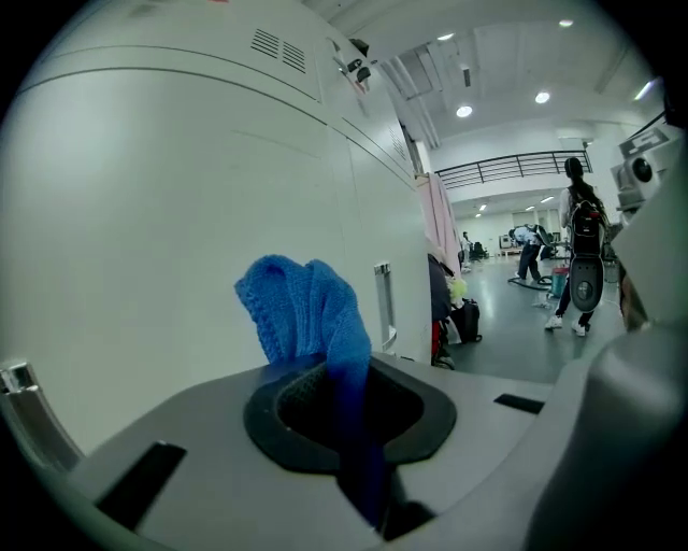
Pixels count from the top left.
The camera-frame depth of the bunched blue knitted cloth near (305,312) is 92 mm.
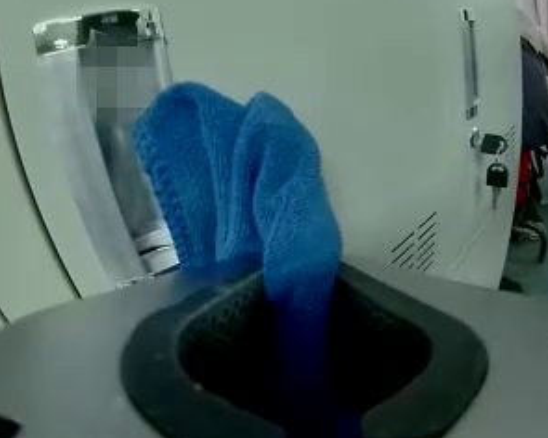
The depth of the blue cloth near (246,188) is 99 mm.
